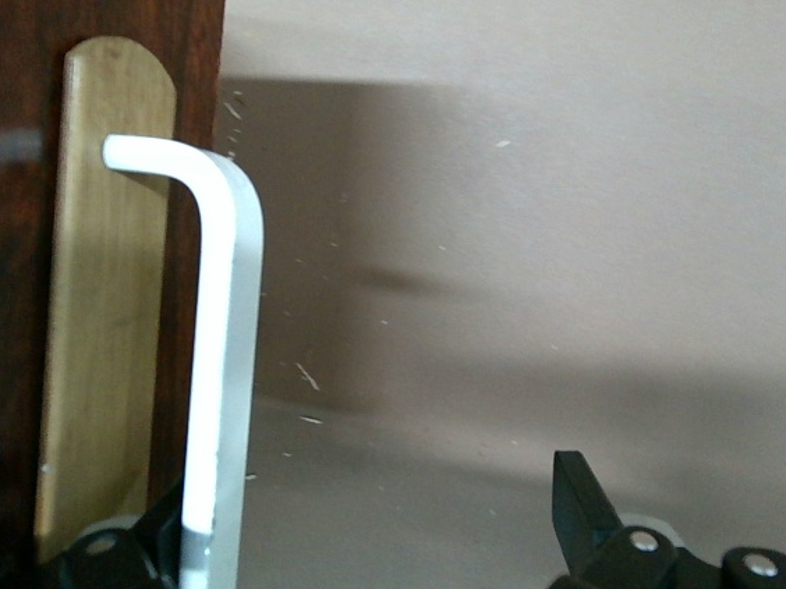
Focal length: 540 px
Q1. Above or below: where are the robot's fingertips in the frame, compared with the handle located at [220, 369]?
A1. Below

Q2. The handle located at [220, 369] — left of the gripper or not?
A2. Yes

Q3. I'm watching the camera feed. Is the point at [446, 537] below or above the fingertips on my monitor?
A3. Below

